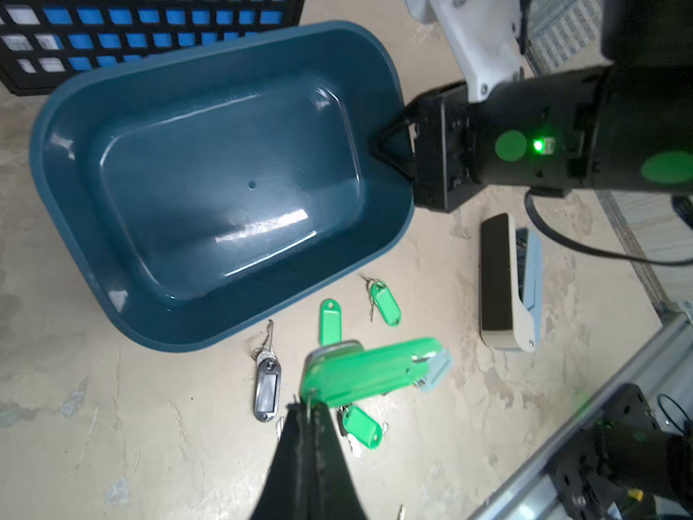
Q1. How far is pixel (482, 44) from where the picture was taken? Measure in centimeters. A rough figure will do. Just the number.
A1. 17

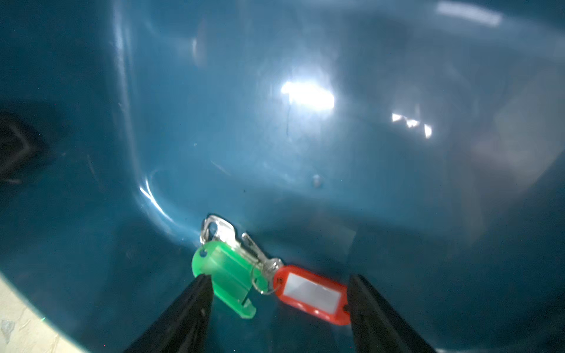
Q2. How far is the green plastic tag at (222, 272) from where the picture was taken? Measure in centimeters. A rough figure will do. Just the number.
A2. 11

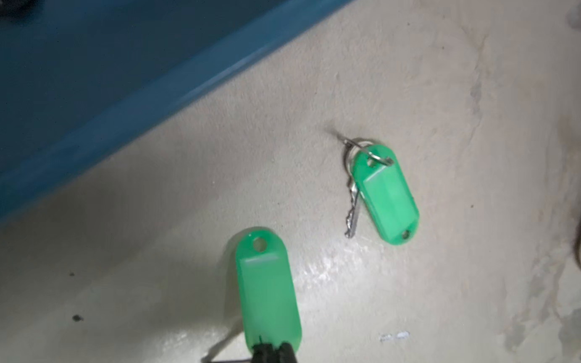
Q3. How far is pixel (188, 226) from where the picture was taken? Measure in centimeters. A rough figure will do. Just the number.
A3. 11

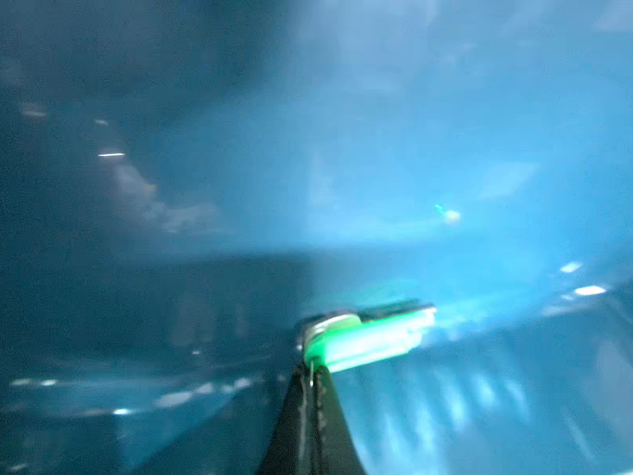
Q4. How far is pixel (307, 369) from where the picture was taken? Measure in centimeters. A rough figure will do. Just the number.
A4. 10

